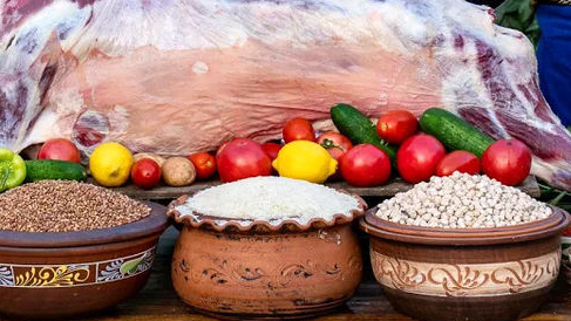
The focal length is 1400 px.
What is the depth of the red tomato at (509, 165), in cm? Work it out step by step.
Endpoints: (480, 162), (532, 162)
Actual span ≈ 11.4 cm
Apparent span = 532 - 480 = 52 px
Distance from the camera = focal length · actual span / apparent span = 1400 · 11.4 / 52 = 306.9 cm
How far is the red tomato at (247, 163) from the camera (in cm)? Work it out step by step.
Endpoints: (215, 161), (272, 162)
Actual span ≈ 12.9 cm
Apparent span = √((272 - 215)² + (162 - 161)²) = 57 px
Distance from the camera = focal length · actual span / apparent span = 1400 · 12.9 / 57 = 316.8 cm
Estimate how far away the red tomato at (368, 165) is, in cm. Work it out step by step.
Endpoints: (338, 165), (391, 165)
Actual span ≈ 11.8 cm
Apparent span = 391 - 338 = 53 px
Distance from the camera = focal length · actual span / apparent span = 1400 · 11.8 / 53 = 311.7 cm
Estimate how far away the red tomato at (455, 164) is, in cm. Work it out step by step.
Endpoints: (435, 168), (481, 165)
Actual span ≈ 10.0 cm
Apparent span = √((481 - 435)² + (168 - 165)²) = 46 px
Distance from the camera = focal length · actual span / apparent span = 1400 · 10.0 / 46 = 304.3 cm
